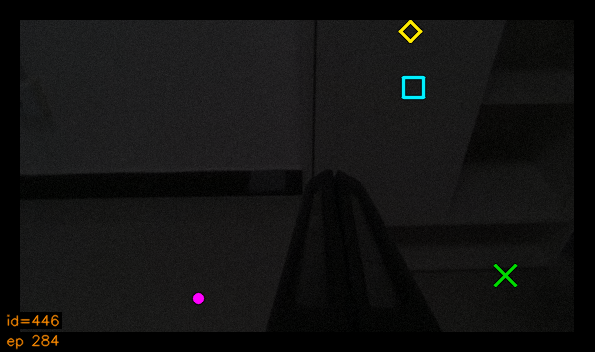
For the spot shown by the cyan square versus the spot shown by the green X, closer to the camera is the spot shown by the cyan square.
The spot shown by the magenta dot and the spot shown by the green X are 56.6 cm apart.
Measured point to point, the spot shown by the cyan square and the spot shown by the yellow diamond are 6.9 cm apart.
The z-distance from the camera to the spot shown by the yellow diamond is 47.2 cm.
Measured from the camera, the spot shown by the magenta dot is 68.6 cm away.
